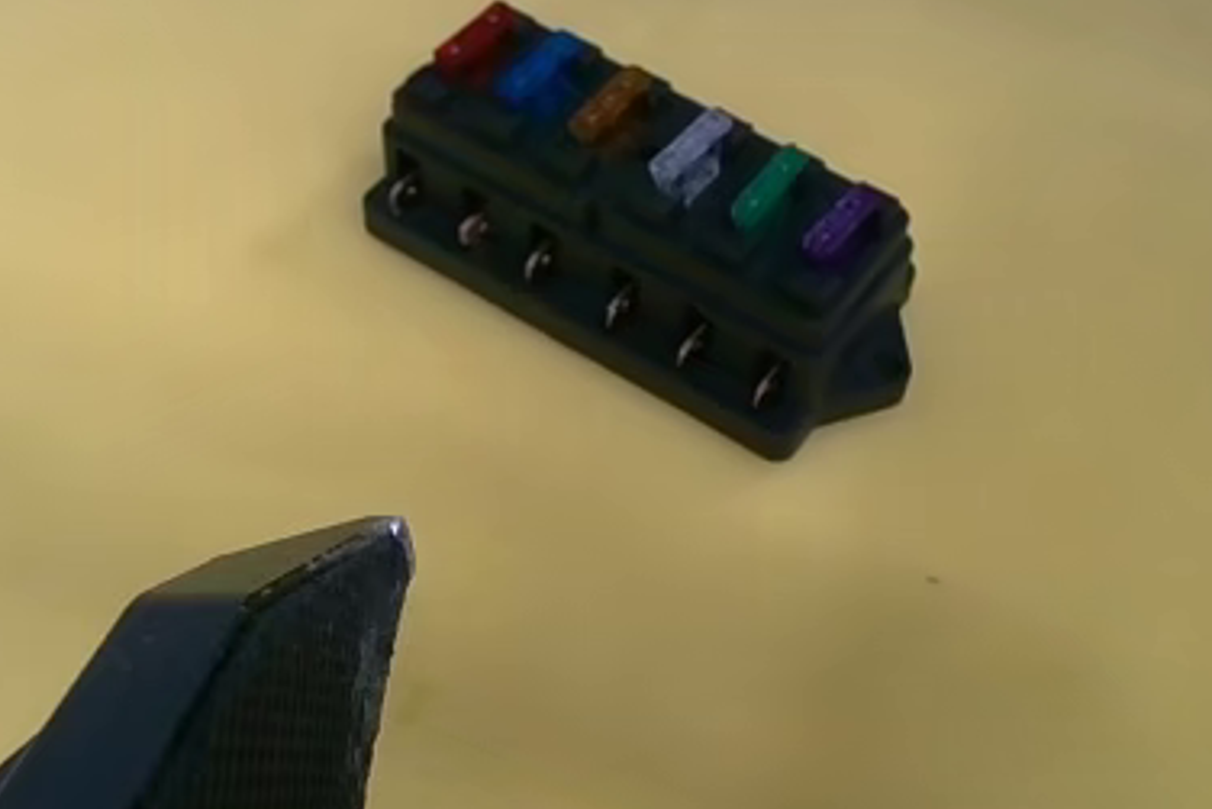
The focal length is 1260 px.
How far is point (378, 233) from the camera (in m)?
0.237
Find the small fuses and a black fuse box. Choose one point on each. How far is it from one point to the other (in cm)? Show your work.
Small fuses: pixel (614, 101), depth: about 21.9 cm
Black fuse box: pixel (643, 224), depth: about 21.2 cm
Difference across the image: about 2.3 cm
Depth difference = 21.9 - 21.2 = 0.7 cm
Total distance = sqrt(difference across the image^2 + depth difference^2) = sqrt(2.3^2 + 0.7^2) = 2.4 cm
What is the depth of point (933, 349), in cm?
24.6
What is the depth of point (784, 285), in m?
0.204
